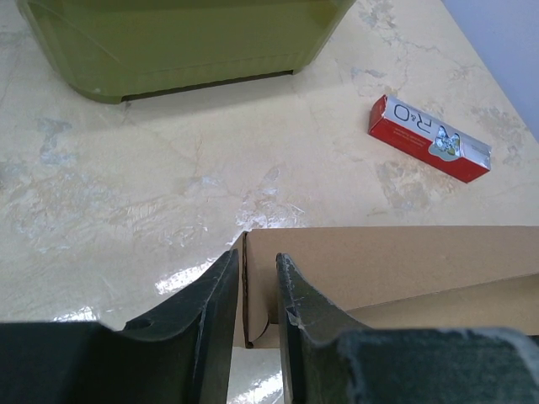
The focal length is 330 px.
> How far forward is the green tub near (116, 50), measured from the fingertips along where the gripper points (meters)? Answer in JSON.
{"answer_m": 0.216}
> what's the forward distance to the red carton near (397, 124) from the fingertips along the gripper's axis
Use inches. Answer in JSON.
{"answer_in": 11.9}
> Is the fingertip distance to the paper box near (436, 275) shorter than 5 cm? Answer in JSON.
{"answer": false}
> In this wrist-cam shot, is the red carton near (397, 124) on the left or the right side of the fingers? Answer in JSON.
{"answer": "right"}
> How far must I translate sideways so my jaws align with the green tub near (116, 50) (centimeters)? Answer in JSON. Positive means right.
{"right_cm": -13.1}
